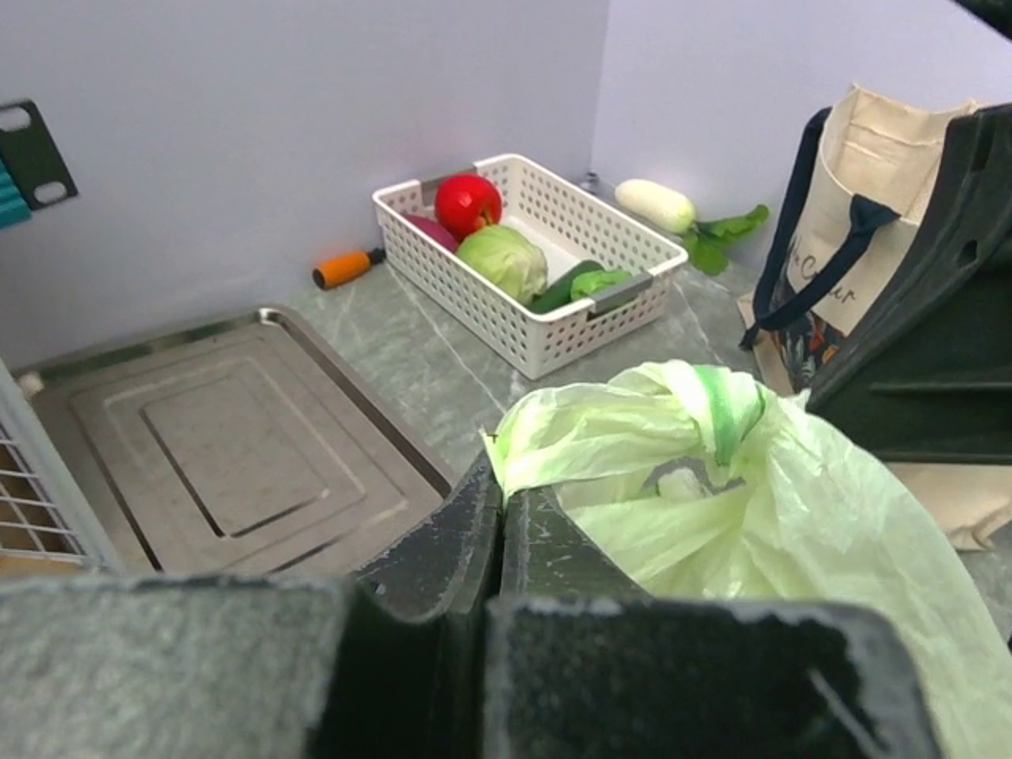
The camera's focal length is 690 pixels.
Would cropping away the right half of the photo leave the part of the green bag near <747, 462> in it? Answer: no
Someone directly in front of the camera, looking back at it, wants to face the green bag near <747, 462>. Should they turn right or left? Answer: left
